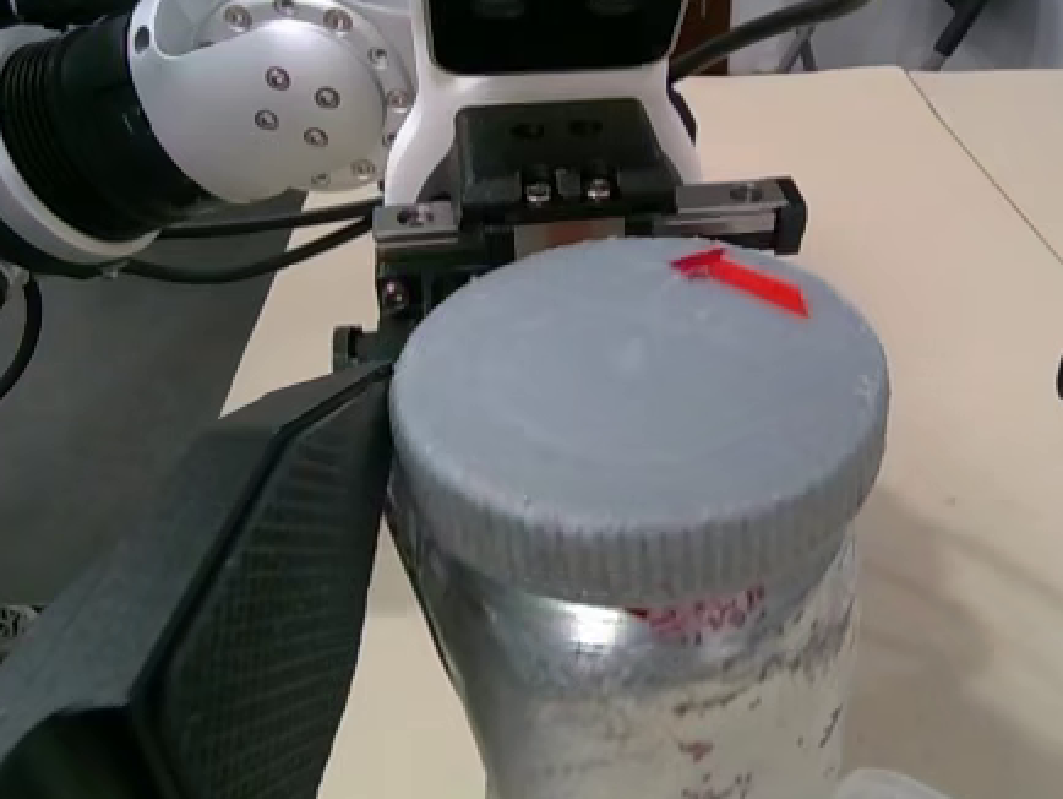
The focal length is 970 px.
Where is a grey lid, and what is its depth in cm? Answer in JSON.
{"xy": [623, 432], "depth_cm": 8.4}
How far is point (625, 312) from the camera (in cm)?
10.0
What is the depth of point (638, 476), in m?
0.079
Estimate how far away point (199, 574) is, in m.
0.061
